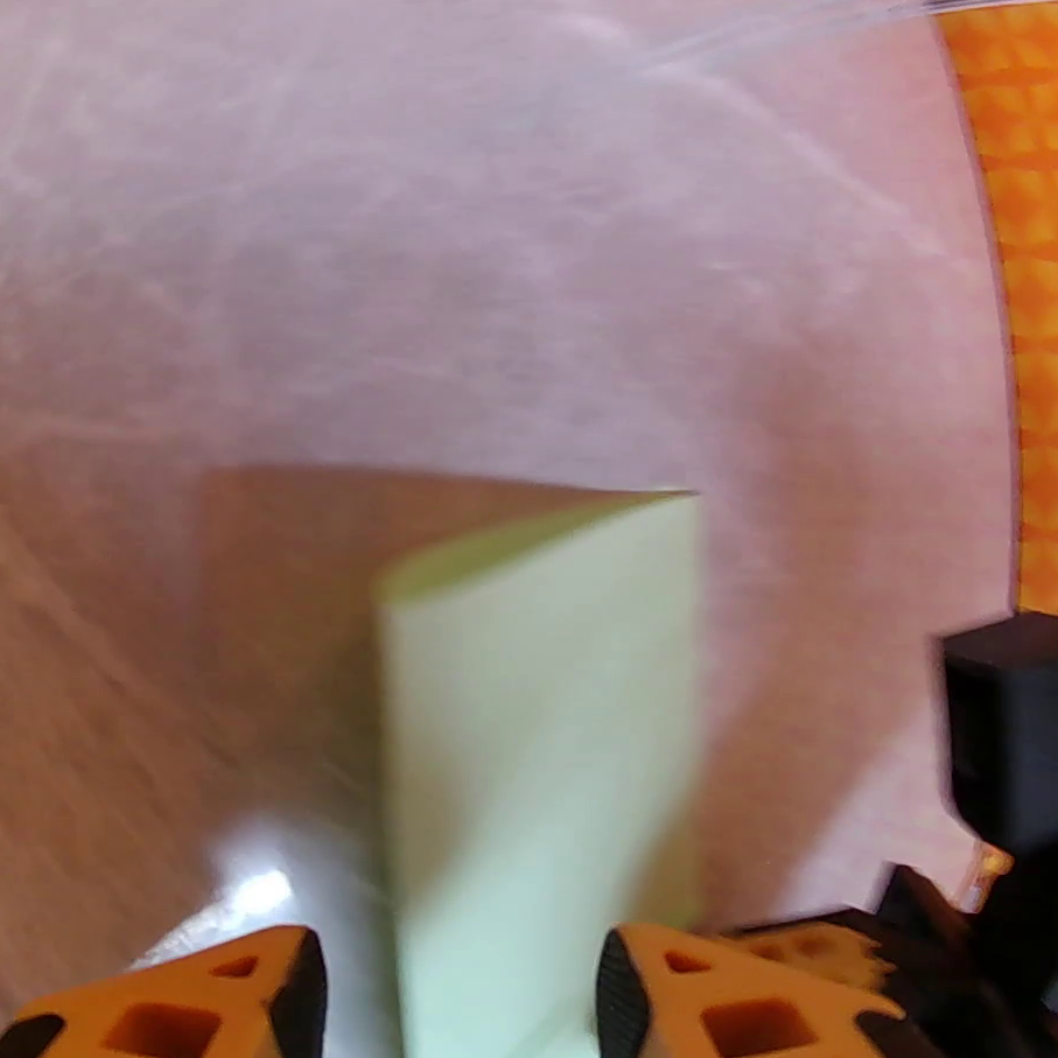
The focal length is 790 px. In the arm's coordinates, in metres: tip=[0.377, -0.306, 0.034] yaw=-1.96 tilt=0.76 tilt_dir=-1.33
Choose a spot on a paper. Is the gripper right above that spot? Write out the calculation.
Paper: pixel (539, 647)
Going straight down, the gripper lands at: (304, 861)
Gap right in the picture ~ 0.046 m
Gap up in the picture ~ 0.028 m
Picture right, in the arm's axes = (cos(yaw), sin(yaw)) = (cos(-1.96), sin(-1.96)) = (-0.379, -0.925)
Picture up, in the arm's axes = (-sin(yaw), cos(yaw)) = (0.925, -0.379)
Move = gap right * picture right + gap up * picture up = 0.046 * (-0.379, -0.925) + 0.028 * (0.925, -0.379) = (0.008, -0.053) m
Goal = tip + move = (0.377, -0.306) + (0.008, -0.053) = (0.385, -0.359) m
Length of the move = sqrt(0.008**2 + (-0.053)**2) = 0.054 m
Lined up (within 0.02 m)? 0.054 >= 0.02, so no
